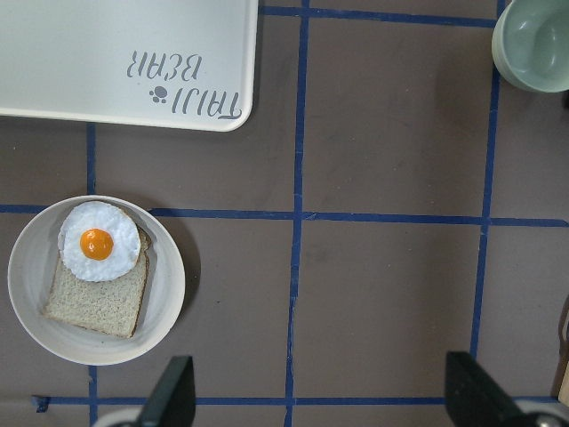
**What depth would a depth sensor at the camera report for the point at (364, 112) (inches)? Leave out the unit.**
19.5

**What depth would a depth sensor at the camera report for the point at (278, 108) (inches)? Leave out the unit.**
19.3

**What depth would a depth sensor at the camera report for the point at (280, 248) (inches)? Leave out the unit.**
20.0

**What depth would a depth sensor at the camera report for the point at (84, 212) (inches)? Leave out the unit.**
18.3

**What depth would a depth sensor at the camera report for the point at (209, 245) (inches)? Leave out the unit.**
19.8

